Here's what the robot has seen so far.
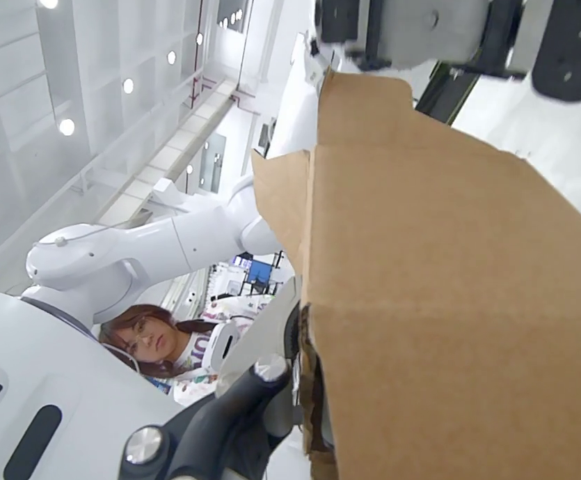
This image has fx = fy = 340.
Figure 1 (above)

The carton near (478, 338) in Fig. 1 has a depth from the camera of 5.6 cm.
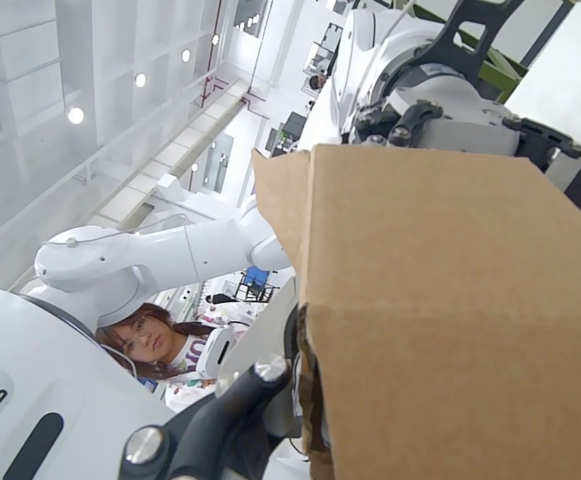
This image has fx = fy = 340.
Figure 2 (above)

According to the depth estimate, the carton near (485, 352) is 5.6 cm from the camera.
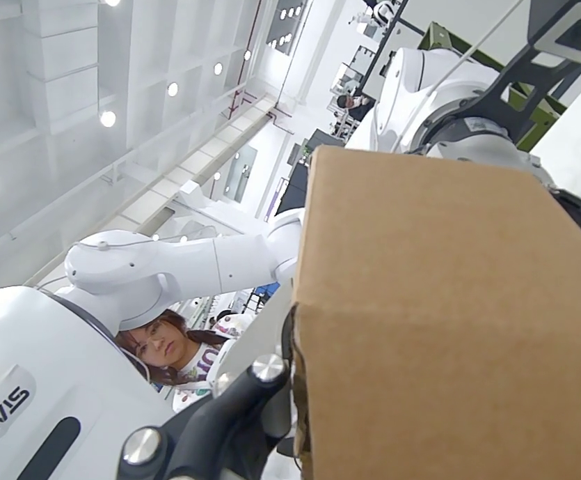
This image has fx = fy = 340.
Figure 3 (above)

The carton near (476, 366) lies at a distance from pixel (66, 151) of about 544.8 cm.
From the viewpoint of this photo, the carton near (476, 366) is 5.6 cm away.
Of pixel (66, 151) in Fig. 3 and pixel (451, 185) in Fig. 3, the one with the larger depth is pixel (66, 151) in Fig. 3.
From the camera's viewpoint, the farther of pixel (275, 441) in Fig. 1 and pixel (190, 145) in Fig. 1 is pixel (190, 145) in Fig. 1.
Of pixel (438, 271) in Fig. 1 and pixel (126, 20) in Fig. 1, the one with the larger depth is pixel (126, 20) in Fig. 1.
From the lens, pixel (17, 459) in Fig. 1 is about 26.9 cm away.
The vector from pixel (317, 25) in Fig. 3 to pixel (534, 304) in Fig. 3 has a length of 682.2 cm.
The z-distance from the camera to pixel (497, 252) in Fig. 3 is 7.5 cm.
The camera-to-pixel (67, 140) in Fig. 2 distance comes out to 467.1 cm.
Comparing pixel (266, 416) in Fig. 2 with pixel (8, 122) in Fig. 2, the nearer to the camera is pixel (266, 416) in Fig. 2.
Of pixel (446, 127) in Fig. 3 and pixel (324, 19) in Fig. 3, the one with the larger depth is pixel (324, 19) in Fig. 3.
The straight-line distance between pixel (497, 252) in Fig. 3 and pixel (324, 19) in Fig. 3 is 675.9 cm.
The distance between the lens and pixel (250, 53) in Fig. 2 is 651.2 cm.
